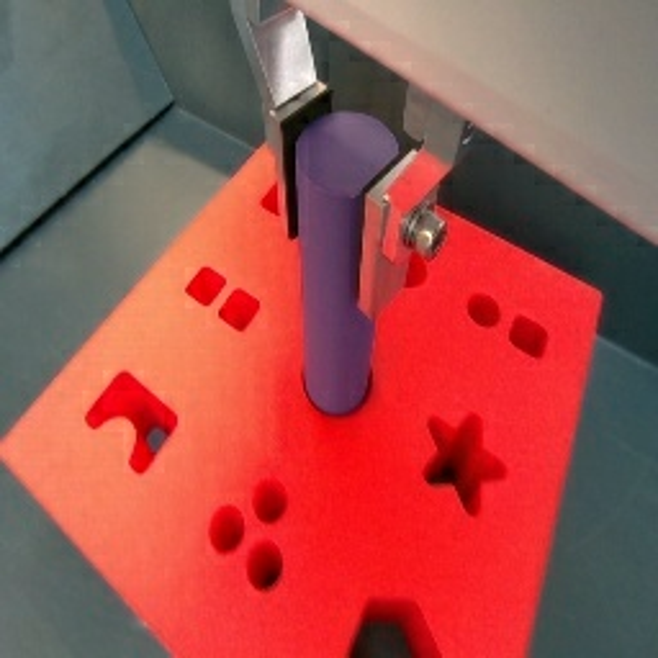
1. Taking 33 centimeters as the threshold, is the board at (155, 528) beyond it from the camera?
no
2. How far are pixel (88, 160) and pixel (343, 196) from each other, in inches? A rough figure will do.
12
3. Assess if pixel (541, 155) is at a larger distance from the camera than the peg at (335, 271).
no
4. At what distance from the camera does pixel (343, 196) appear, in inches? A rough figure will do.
5
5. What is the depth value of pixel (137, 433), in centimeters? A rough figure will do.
19
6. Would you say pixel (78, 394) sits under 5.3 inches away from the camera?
no
